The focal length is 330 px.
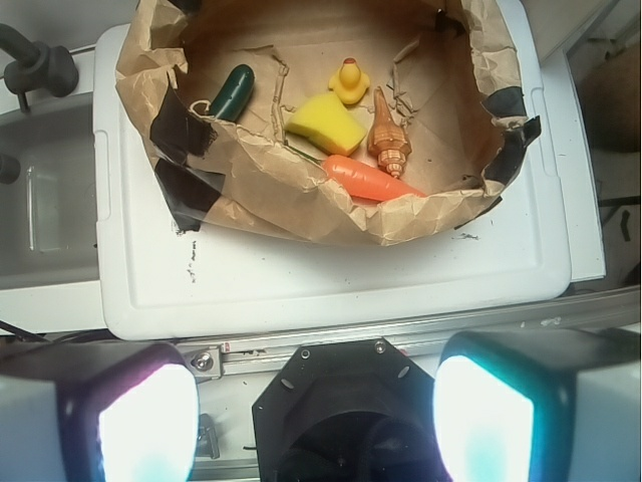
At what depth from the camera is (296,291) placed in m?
0.283

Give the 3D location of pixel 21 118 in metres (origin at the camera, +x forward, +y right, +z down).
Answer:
(0.307, -0.288, -0.129)

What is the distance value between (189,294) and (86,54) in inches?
10.33

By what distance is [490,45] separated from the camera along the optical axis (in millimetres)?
190

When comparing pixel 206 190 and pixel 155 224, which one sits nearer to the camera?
pixel 206 190

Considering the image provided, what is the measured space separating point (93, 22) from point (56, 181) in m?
0.158

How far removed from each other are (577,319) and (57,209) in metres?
0.491

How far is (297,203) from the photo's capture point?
181 mm

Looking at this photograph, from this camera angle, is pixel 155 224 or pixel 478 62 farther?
pixel 155 224

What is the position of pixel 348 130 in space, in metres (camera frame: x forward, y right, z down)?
(0.266, 0.035, -0.093)

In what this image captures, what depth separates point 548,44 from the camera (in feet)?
0.887

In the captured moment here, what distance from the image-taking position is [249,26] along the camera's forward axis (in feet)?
0.946

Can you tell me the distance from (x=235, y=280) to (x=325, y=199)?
0.484 ft

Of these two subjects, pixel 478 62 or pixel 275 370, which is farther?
pixel 275 370

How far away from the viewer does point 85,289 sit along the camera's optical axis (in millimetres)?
294

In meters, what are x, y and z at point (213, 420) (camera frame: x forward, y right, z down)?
(0.279, -0.079, 0.150)

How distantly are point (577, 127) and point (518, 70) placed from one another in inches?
6.25

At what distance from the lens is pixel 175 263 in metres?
0.288

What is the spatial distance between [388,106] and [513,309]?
0.208 meters

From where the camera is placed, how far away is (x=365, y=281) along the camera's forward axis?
0.281 metres

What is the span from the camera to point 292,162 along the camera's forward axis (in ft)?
0.540
